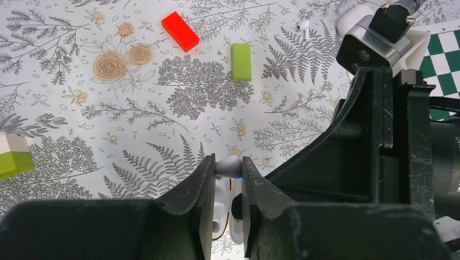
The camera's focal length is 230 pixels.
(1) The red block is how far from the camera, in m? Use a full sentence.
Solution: In this image, the depth of the red block is roughly 0.311 meters.
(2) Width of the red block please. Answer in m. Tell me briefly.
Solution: The true width of the red block is 0.026 meters.
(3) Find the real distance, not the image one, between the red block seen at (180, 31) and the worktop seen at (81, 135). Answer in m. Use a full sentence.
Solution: The distance separating the red block and the worktop is roughly 0.182 meters.
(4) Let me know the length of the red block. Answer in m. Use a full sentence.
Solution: In real life, the red block is about 0.052 meters long.
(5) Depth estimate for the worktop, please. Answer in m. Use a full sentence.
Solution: The distance from the camera to the worktop is 0.281 meters.
